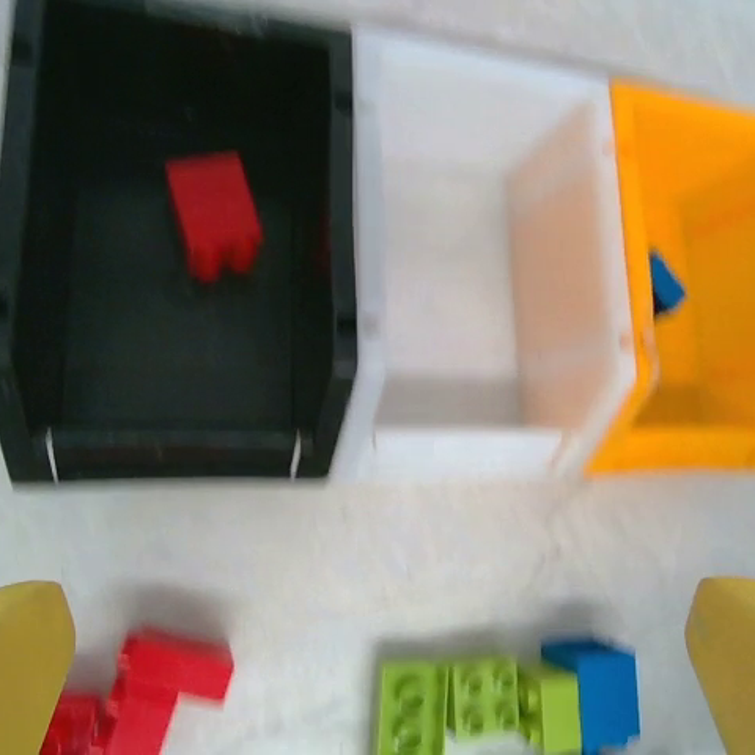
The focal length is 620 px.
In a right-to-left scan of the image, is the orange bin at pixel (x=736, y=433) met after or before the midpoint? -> before
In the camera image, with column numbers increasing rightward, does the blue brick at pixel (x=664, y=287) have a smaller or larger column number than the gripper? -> larger
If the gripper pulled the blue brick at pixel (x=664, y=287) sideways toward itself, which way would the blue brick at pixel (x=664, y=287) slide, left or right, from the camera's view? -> left
